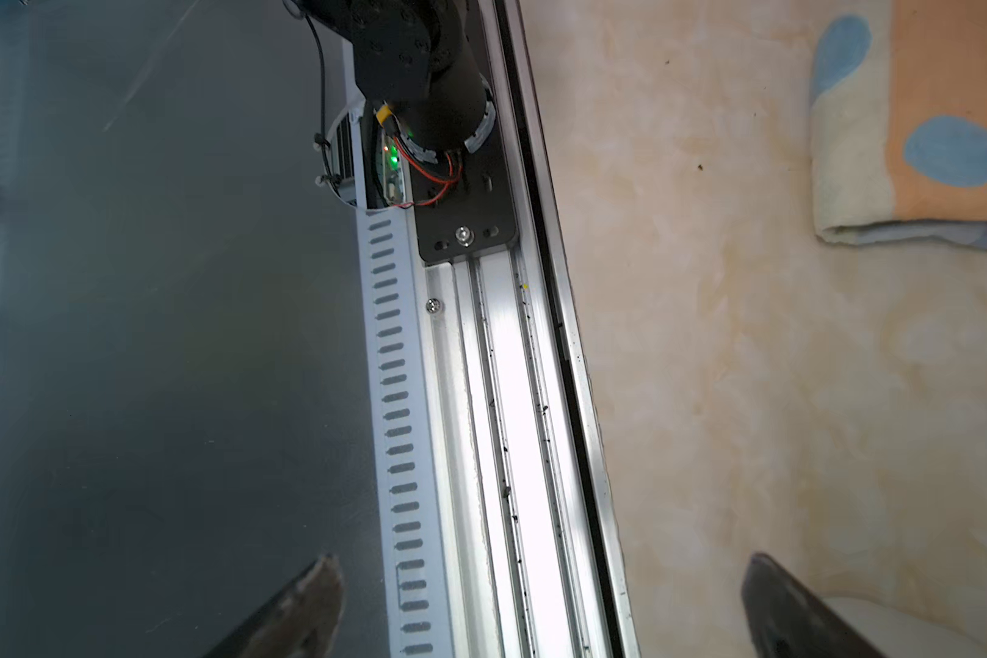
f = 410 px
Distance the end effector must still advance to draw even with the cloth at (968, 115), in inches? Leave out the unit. 7.0
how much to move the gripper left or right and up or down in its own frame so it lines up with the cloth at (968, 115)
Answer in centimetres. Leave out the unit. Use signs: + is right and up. 21.8, 9.5
